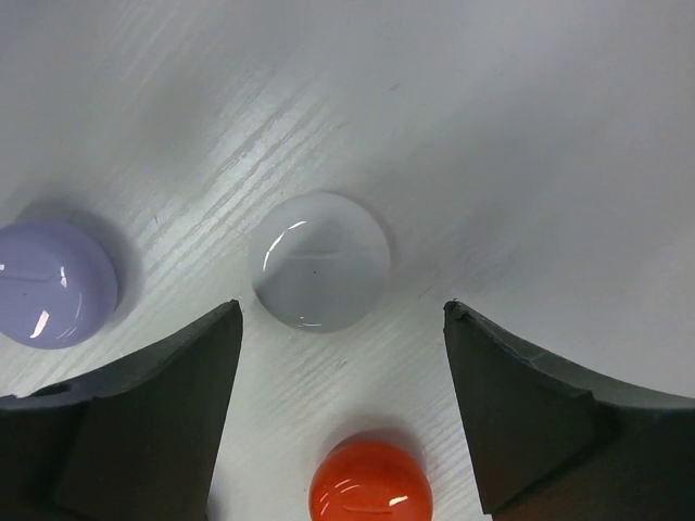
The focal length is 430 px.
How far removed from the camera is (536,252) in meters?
0.15

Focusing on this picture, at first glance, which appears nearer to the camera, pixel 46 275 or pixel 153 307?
pixel 46 275

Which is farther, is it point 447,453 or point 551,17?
point 447,453

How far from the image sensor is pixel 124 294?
0.17 metres

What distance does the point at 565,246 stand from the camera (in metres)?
0.15

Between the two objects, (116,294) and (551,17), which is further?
(116,294)

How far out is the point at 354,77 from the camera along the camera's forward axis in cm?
14.2

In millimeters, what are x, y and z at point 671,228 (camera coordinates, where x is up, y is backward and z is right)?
(12, -146, 113)

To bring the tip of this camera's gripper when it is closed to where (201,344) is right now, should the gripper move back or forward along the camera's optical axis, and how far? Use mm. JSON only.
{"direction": "back", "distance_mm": 40}

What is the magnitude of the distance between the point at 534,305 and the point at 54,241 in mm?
172

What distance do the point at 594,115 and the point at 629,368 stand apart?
95 mm

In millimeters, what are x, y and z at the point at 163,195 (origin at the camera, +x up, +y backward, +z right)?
(24, -156, -68)

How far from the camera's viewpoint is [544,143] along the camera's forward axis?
143mm

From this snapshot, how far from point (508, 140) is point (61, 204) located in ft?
0.54

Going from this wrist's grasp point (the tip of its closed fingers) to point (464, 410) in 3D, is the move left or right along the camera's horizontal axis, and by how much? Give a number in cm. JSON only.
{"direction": "right", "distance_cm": 3.7}

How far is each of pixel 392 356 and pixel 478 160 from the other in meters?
0.08

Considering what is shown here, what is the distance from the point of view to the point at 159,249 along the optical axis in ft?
0.53

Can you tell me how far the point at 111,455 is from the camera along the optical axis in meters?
0.07

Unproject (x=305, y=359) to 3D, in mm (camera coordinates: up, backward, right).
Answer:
(-39, -167, -16)

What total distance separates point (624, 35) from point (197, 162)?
0.15 m

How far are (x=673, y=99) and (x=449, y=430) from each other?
5.58 inches

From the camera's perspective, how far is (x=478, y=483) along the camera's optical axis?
0.11 metres

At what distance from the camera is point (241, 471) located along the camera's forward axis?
18.2 centimetres

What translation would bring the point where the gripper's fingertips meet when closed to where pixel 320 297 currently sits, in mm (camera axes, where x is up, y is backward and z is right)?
(3, -11, -8)

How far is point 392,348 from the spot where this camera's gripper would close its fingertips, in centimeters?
2.9
